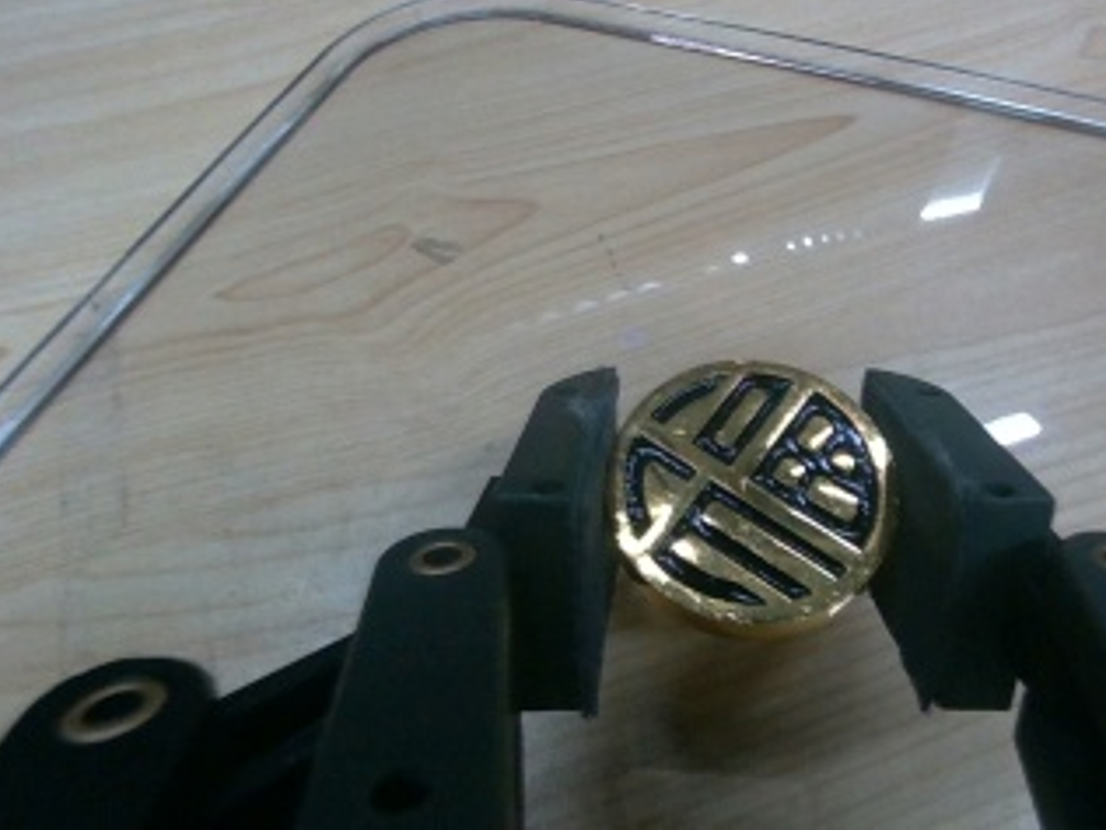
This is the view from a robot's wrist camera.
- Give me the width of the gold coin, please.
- 31 millimeters.
